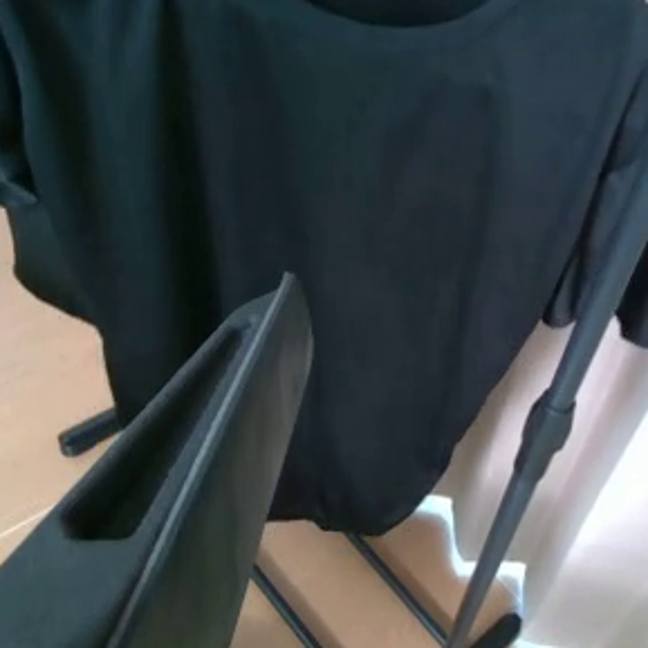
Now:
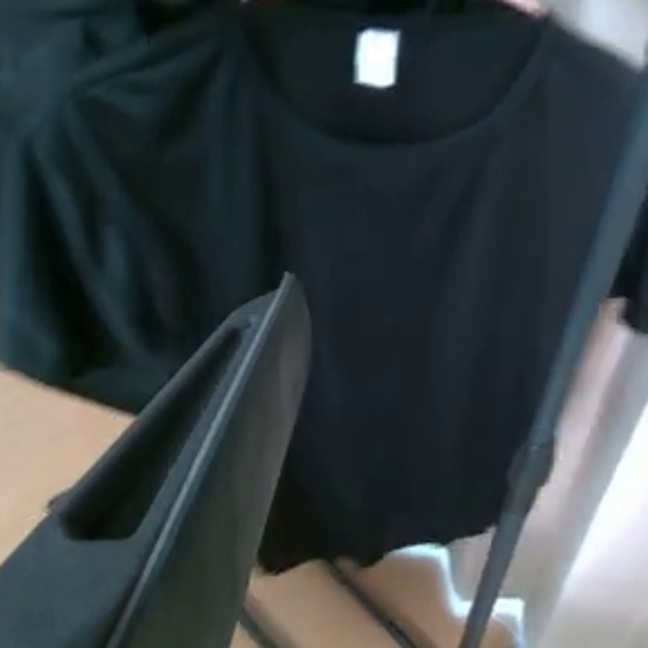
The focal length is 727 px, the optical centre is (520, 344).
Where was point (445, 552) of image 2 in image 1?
[448, 507]
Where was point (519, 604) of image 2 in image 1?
[521, 567]
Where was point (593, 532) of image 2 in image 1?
[600, 502]
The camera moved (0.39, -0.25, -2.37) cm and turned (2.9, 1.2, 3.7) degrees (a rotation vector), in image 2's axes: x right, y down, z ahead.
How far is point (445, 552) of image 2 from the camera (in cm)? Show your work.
Match in image 1: (448, 507)
Lens distortion: small
With the camera's turn undone = (448, 507) rotated by (-2.9, -1.2, -3.7) degrees = (444, 551)
Shift in x = 444 - 445 = -1 px, too small to triangulate
Depth ~ 137.1 cm
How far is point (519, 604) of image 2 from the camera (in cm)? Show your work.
Match in image 1: (521, 567)
Lens distortion: small
With the camera's turn undone = (521, 567) rotated by (-2.9, -1.2, -3.7) degrees = (522, 608)
Shift in y = 608 - 604 = 4 px, too small to triangulate
Depth ~ 126.4 cm
